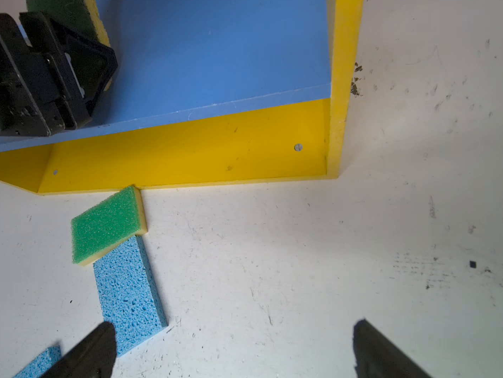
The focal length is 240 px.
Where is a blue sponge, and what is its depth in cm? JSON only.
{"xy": [126, 285], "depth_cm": 30.5}
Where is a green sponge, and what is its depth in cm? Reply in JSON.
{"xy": [114, 220], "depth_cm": 33.7}
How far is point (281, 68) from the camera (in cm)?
16.7
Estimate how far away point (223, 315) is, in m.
0.27
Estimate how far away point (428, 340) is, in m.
0.20
